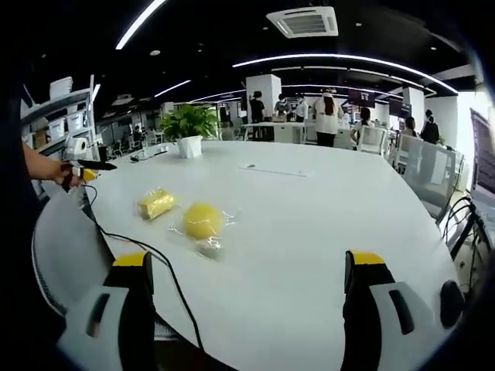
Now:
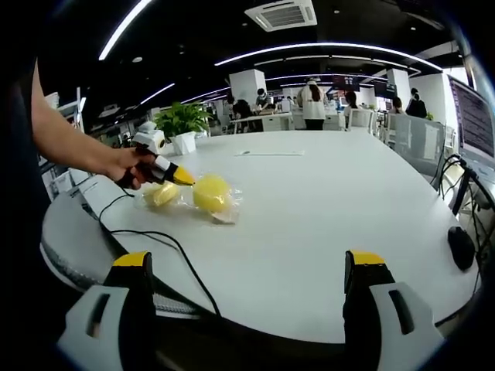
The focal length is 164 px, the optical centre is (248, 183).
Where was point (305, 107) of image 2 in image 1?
[318, 119]
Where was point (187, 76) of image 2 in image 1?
[204, 75]
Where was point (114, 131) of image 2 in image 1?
[126, 119]
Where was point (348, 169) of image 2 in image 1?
[353, 198]
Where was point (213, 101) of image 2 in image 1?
[227, 102]
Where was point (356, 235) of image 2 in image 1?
hidden
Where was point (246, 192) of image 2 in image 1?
[243, 215]
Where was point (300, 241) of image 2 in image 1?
[286, 281]
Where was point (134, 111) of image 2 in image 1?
[147, 103]
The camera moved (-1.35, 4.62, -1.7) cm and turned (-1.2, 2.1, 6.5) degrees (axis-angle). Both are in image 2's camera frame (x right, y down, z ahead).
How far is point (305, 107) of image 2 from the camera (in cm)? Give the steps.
In image 1: (318, 119)
Lens distortion: too large to triangulate
Depth ≈ 233.3 cm
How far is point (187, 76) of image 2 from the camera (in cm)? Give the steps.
In image 1: (204, 75)
Lens distortion: too large to triangulate
Depth ≈ 414.0 cm
